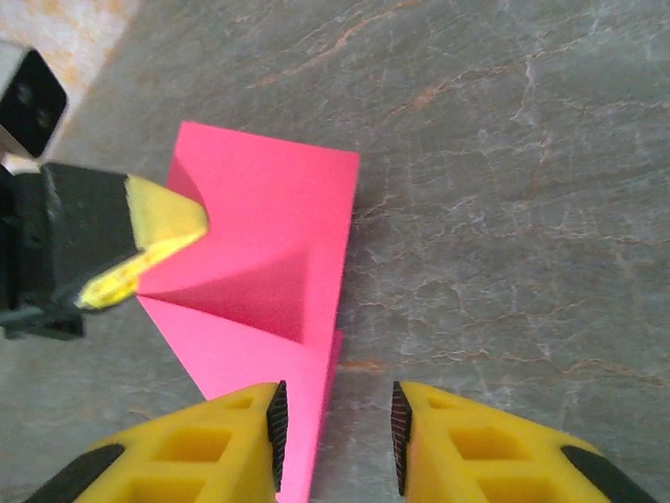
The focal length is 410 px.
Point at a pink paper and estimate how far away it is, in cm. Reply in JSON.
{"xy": [243, 303], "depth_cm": 19.1}
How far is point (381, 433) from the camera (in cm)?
19.0
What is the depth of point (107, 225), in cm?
17.0
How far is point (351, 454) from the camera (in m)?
0.19
